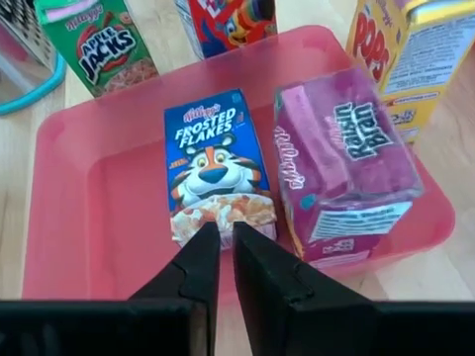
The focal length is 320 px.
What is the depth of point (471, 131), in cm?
24.3
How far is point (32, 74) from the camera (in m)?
0.391
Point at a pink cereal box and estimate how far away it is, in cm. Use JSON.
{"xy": [344, 173], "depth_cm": 13.0}
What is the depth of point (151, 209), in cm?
28.5
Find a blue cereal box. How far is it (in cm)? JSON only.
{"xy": [215, 162], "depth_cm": 23.9}
